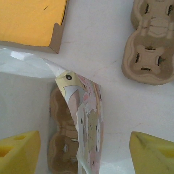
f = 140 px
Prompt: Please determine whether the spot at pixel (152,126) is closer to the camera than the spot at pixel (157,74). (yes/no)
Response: no

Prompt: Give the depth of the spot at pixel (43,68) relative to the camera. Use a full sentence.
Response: The z-distance from the camera to the spot at pixel (43,68) is 142mm.

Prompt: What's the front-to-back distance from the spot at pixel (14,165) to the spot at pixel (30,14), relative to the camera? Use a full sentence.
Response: Relative to the camera, the spot at pixel (30,14) is deeper than the spot at pixel (14,165) by 320mm.

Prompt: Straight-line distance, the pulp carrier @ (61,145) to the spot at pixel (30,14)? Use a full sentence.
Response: The estimated distance from the spot at pixel (30,14) to the pulp carrier @ (61,145) is 360mm.

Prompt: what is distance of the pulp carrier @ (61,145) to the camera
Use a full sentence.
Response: As far as I can tell, the pulp carrier @ (61,145) is 360mm from the camera.

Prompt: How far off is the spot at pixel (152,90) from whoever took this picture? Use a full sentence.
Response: The spot at pixel (152,90) sits 347mm from the camera.

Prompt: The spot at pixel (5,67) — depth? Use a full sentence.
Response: The distance between the lens and the spot at pixel (5,67) is 150mm.

